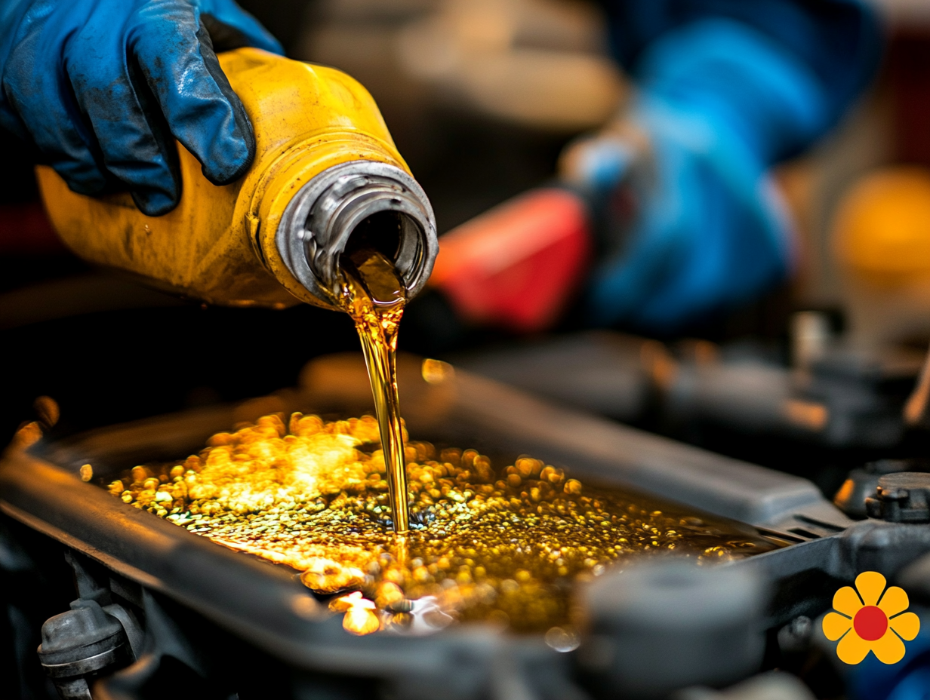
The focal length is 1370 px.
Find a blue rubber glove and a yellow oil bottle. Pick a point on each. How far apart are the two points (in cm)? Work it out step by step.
Blue rubber glove: at (697, 176), depth ≈ 100.7 cm
Yellow oil bottle: at (272, 204), depth ≈ 47.9 cm
Gap across the image ≈ 25.1 cm
Depth gap = 100.7 - 47.9 = 52.8 cm
Distance = √(gap across the image² + depth gap²) = √(25.1² + 52.8²) = 58.5 cm
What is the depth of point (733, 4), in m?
1.091
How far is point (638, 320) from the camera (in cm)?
106.0
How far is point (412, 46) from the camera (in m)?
1.026
